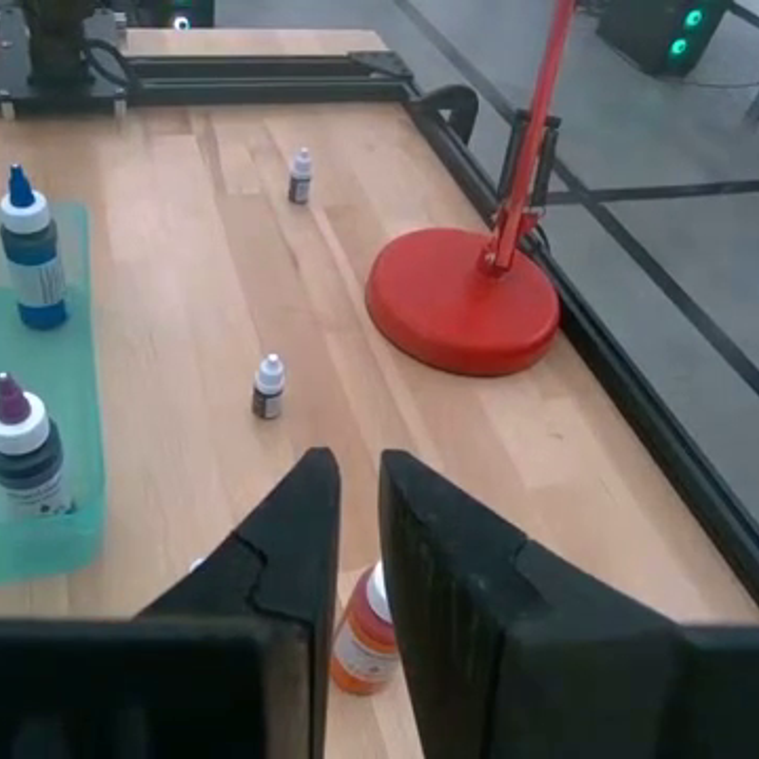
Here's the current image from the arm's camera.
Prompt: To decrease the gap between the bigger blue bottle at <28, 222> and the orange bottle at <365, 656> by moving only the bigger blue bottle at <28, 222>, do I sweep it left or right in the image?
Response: right

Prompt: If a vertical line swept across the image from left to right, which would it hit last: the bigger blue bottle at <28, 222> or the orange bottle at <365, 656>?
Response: the orange bottle

